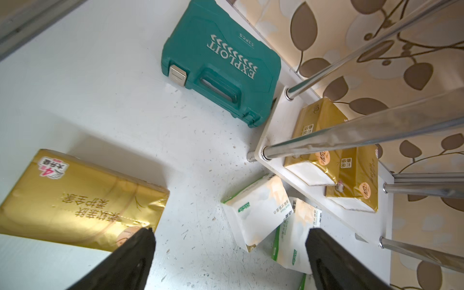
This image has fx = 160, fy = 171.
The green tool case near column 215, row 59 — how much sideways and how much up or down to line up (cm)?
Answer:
Roughly 3.2cm left and 8.4cm up.
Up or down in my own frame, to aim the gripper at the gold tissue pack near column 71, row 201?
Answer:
Shift down.
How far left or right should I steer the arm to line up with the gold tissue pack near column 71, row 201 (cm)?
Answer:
18.2cm left.
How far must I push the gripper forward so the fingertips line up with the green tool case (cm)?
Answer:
30.2cm.
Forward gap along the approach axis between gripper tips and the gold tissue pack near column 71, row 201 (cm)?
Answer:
About 7.5cm.
